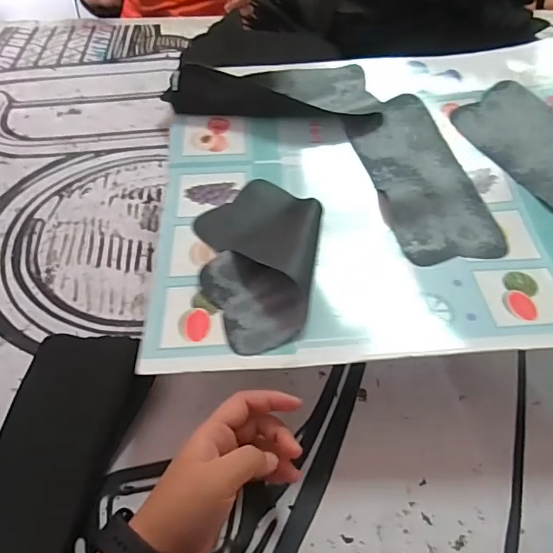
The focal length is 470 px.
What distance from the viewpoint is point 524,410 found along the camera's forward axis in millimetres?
416

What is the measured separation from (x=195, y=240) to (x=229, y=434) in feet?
0.587

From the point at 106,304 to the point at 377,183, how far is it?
302 millimetres

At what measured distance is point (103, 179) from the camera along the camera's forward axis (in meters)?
0.625

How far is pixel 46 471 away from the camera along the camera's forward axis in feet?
1.144

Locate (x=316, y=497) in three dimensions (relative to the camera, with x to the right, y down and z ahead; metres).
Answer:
(0.031, 0.169, 0.365)

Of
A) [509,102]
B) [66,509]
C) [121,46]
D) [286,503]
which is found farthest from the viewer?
[121,46]

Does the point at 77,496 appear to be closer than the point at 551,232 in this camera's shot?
Yes

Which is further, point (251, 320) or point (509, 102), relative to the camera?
point (509, 102)

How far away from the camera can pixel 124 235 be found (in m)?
0.552

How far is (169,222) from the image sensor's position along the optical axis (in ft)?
1.461

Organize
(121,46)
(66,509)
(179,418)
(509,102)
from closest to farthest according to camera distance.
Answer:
1. (66,509)
2. (179,418)
3. (509,102)
4. (121,46)

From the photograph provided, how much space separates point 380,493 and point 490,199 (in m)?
0.291

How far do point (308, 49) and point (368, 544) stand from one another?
0.633 meters

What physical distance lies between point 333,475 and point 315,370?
0.094m

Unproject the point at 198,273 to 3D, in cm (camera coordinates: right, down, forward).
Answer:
(-6.6, -0.3, 40.3)

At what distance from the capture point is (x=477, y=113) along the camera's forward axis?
1.704 feet

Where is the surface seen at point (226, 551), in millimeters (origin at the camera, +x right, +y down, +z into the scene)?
(-36, 196, 341)

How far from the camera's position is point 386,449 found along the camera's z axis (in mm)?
393

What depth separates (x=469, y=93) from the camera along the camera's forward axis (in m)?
0.535

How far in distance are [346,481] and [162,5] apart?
4.476ft

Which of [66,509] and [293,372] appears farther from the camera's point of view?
[293,372]

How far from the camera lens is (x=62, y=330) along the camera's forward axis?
0.463 m
